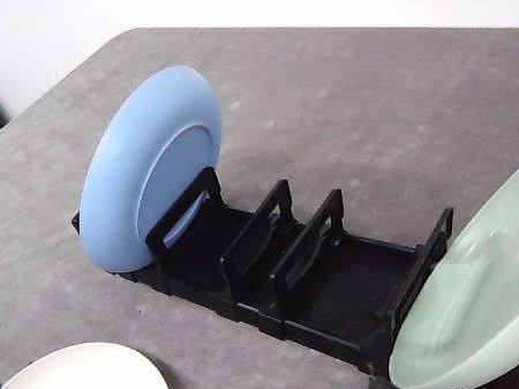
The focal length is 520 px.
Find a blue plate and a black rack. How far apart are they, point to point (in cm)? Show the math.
Blue plate: pixel (164, 135), depth: about 41.8 cm
Black rack: pixel (317, 285), depth: about 45.6 cm
Gap across the image: about 18.0 cm
Depth gap = 45.6 - 41.8 = 3.8 cm
Total distance = sqrt(gap across the image^2 + depth gap^2) = sqrt(18.0^2 + 3.8^2) = 18.4 cm
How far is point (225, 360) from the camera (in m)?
0.447
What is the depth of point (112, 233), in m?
0.435
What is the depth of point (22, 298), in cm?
59.7
